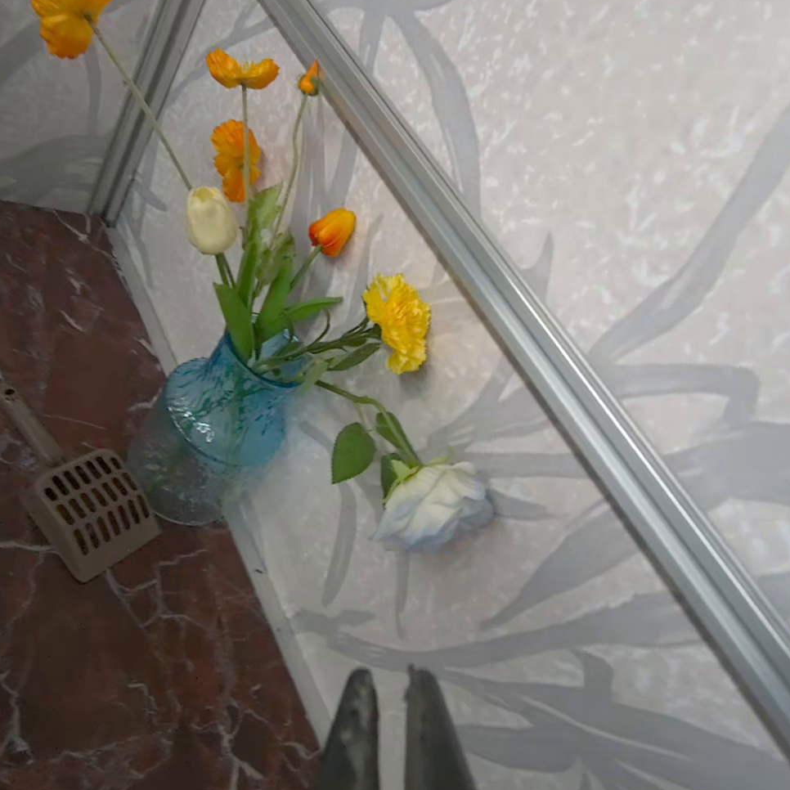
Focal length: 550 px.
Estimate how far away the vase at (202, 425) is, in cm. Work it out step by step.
True size ≈ 11.3 cm
Edge pixels: (158, 401), (266, 462)
Size in pixels = √((266 − 158)² + (462 − 401)²) = 124 px
Depth = focal length × true size ÷ size in pixels = 550 × 11.3 ÷ 124 = 50.1 cm
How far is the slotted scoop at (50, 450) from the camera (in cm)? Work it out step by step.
True size ≈ 19.7 cm
Edge pixels: (6, 383), (122, 557)
Size in pixels = √((122 − 6)² + (557 − 383)²) = 209 px
Depth = focal length × true size ÷ size in pixels = 550 × 19.7 ÷ 209 = 51.8 cm
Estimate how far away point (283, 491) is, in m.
0.593
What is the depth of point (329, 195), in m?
0.533
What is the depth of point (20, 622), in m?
0.430
